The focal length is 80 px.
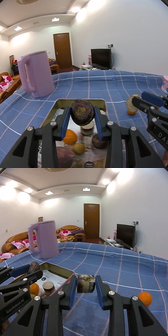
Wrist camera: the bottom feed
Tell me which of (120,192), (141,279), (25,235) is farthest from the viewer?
(25,235)

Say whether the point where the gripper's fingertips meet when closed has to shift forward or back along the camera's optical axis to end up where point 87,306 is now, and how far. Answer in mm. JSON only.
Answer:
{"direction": "forward", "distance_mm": 35}

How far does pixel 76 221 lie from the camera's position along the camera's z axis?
4.09 metres

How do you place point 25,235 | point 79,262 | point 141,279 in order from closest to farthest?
point 141,279, point 79,262, point 25,235

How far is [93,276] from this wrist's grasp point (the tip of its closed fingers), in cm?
1.2

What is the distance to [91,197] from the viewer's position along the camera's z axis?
368.0 centimetres

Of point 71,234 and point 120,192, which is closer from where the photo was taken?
point 120,192

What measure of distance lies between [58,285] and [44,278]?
0.238 ft

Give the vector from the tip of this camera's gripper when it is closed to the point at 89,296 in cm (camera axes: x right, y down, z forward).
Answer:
(1.1, 7.6, 6.5)

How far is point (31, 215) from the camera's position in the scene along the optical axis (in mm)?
3059

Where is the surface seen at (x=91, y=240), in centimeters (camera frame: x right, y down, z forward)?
(38.9, -65.2, 429.0)

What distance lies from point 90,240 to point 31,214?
11.295 ft

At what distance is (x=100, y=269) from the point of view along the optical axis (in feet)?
1.03

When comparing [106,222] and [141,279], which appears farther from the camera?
[106,222]

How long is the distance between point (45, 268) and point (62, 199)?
462.3 centimetres

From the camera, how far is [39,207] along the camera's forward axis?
3.62 meters

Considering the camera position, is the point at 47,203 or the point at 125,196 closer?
the point at 125,196

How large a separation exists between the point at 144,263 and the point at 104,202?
12.868 feet

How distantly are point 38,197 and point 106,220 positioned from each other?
13.146 feet

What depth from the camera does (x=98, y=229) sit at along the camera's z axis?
4343 millimetres

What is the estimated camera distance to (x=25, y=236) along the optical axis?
95.78 inches

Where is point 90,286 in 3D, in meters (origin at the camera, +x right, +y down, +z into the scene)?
(0.011, 0.053, 0.117)

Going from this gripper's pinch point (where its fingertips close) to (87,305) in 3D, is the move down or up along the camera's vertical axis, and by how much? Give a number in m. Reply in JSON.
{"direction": "down", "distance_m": 0.086}

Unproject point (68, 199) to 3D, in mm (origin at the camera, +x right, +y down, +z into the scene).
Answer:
(-881, -2944, 3639)

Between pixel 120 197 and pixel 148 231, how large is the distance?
144.1cm

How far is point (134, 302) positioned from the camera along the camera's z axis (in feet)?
0.17

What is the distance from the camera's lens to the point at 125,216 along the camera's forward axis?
1.75m
